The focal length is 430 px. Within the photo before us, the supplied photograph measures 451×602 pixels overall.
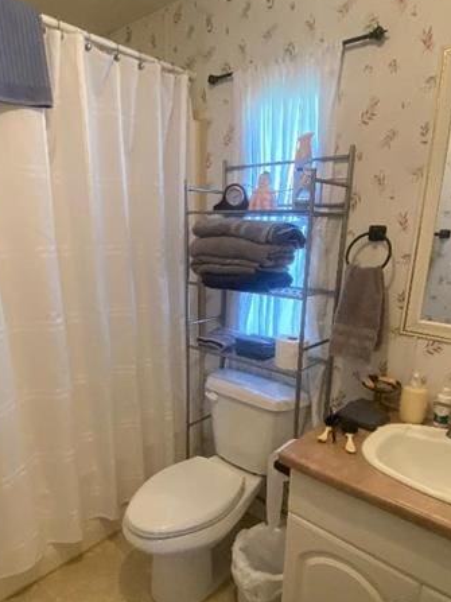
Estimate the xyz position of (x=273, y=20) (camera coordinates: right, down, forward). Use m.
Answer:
(0.17, -1.00, 1.70)

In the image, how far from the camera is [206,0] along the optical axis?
1.88 m

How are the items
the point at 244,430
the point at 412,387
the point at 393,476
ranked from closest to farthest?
the point at 393,476
the point at 412,387
the point at 244,430

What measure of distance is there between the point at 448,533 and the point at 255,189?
1323 millimetres

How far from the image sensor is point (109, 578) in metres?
1.66

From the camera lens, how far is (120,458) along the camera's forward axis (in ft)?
6.12

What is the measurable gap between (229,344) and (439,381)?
82 cm

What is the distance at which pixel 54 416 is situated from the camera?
1.57 m

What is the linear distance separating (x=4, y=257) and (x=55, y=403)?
21.4 inches

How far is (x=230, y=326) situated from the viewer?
2002 mm

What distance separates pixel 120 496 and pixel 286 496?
79 cm

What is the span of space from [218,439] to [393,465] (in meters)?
0.75

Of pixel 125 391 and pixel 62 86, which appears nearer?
pixel 62 86

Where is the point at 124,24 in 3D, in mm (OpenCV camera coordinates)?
(-479, -1279, 2195)

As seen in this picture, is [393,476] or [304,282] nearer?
[393,476]

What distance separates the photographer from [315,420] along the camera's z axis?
1713mm

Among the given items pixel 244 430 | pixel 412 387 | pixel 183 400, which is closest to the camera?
pixel 412 387

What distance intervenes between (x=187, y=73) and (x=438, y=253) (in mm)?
1245

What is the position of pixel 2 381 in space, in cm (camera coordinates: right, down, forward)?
(-74, 27, 140)

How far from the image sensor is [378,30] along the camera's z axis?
145 centimetres

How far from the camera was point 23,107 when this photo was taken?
1.42 metres

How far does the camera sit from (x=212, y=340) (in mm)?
1895
